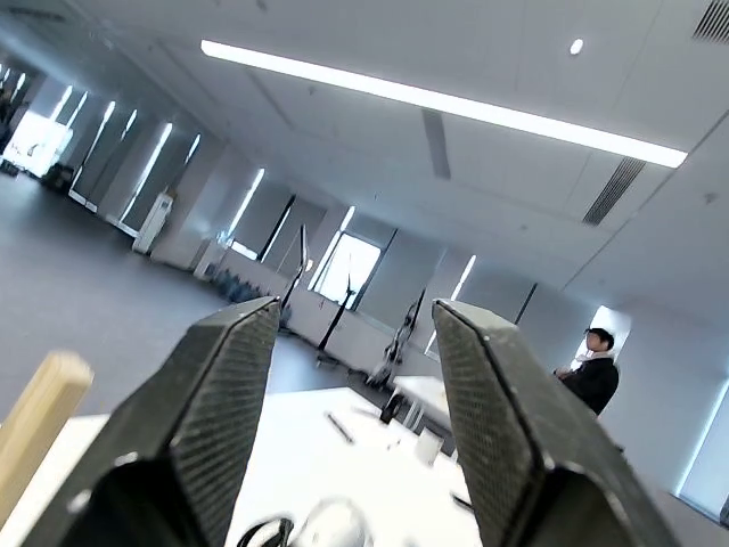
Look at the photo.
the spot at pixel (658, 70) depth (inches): 60
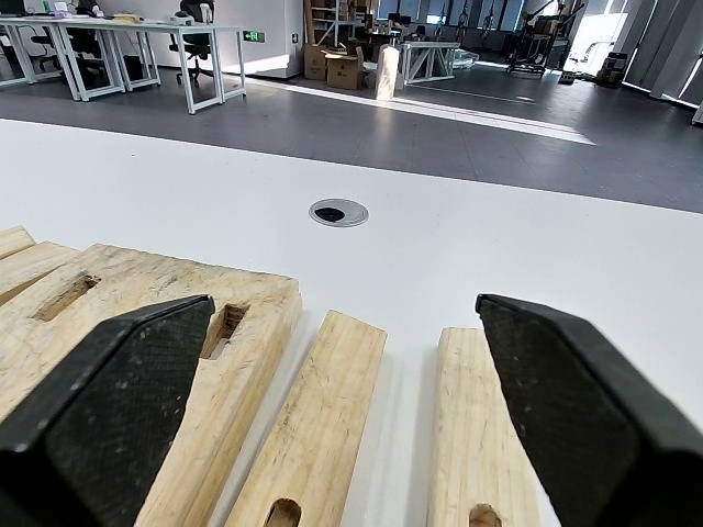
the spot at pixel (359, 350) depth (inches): 7
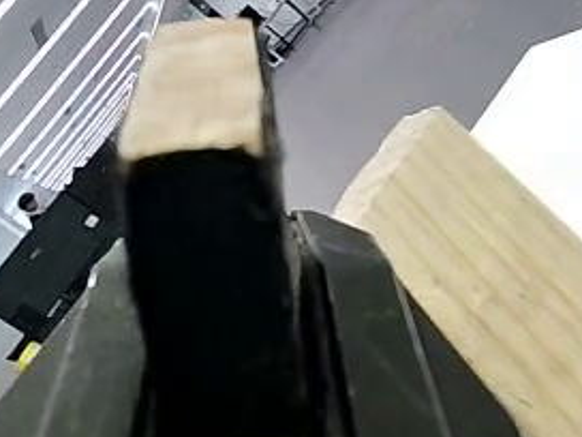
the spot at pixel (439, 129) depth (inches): 5
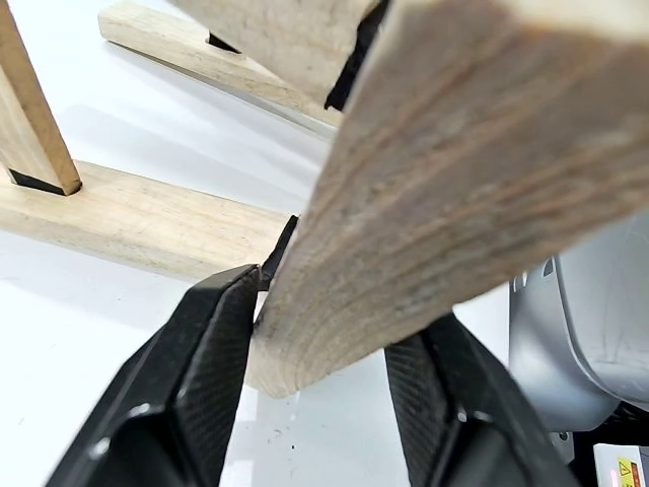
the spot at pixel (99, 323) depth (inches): 5
